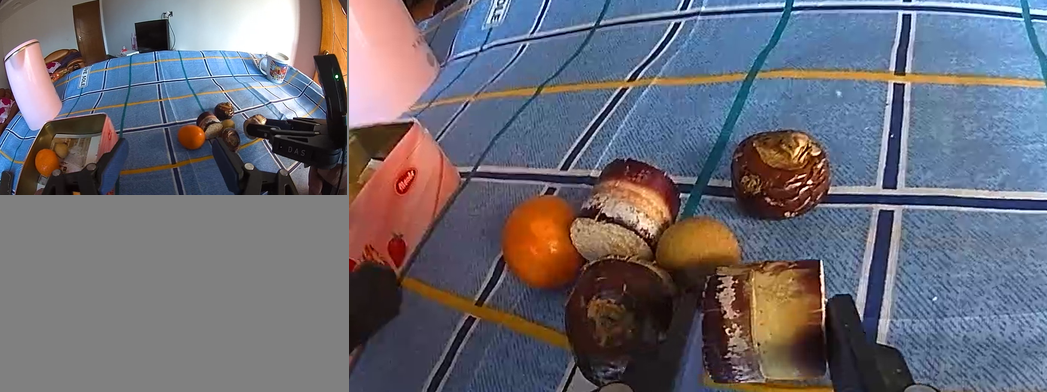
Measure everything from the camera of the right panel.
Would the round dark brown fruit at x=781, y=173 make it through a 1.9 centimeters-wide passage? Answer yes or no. No
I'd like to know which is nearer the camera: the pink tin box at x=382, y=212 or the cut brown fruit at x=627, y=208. cut brown fruit
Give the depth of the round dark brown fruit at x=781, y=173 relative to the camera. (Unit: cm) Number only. 16.4
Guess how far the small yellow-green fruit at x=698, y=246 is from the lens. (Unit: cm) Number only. 14.3
